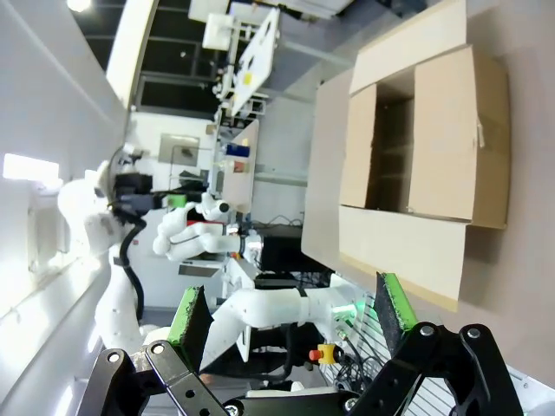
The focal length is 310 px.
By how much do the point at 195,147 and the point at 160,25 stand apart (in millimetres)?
2585

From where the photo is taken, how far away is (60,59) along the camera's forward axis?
2140 millimetres

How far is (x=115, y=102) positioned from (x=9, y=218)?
3.40 m

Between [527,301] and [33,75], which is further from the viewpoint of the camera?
[33,75]

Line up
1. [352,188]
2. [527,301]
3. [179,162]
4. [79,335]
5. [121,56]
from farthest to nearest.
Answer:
[179,162] > [121,56] > [79,335] > [352,188] > [527,301]

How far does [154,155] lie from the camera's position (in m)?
5.74

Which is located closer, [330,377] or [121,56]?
[330,377]

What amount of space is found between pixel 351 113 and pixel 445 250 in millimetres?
382

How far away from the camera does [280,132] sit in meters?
3.79

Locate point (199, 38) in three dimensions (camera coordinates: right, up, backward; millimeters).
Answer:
(-1530, 3416, -5332)

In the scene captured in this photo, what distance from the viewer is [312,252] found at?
1.03m

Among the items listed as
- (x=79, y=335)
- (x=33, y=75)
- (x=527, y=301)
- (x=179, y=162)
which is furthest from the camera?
(x=179, y=162)

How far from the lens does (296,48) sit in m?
1.92

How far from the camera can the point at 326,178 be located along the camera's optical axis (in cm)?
97.7

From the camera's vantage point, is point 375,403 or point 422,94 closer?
point 375,403

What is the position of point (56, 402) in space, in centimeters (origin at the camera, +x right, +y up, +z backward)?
(-224.8, -190.5, -221.9)

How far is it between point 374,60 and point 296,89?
119.68 inches

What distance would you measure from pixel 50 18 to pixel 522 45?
2.94 m

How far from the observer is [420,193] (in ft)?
1.45

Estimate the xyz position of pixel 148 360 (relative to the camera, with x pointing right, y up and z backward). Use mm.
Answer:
(-44, -50, -94)

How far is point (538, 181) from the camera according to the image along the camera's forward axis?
331 mm

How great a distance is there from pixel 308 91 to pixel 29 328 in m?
3.44

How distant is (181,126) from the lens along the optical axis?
19.142ft
